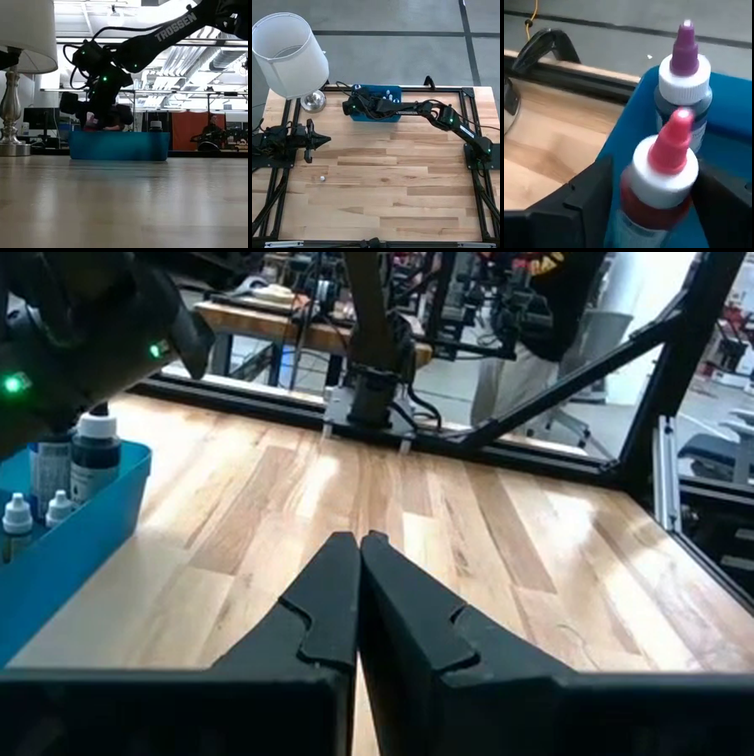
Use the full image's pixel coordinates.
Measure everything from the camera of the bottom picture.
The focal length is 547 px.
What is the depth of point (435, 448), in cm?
78.4
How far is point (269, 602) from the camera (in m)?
0.388
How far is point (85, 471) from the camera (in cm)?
41.3
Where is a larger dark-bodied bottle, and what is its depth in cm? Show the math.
Pixel: (94, 450)
Opposite edges: (72, 453), (120, 453)
Apparent size = 120 - 72 = 48 px
Physical size ≈ 3.5 cm
Depth = focal length · physical size / apparent size = 547 · 3.5 / 48 = 39.9 cm
